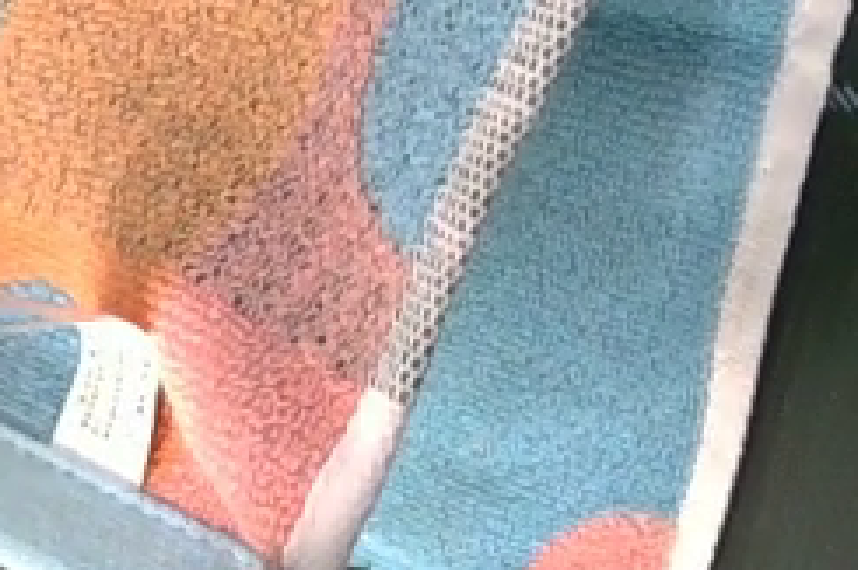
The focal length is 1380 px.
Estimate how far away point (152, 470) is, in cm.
15.9
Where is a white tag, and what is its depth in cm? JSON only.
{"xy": [103, 424], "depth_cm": 16.5}
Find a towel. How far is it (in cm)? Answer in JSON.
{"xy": [180, 75], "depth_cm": 17.7}
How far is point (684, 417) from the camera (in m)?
0.190
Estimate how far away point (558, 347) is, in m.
0.196
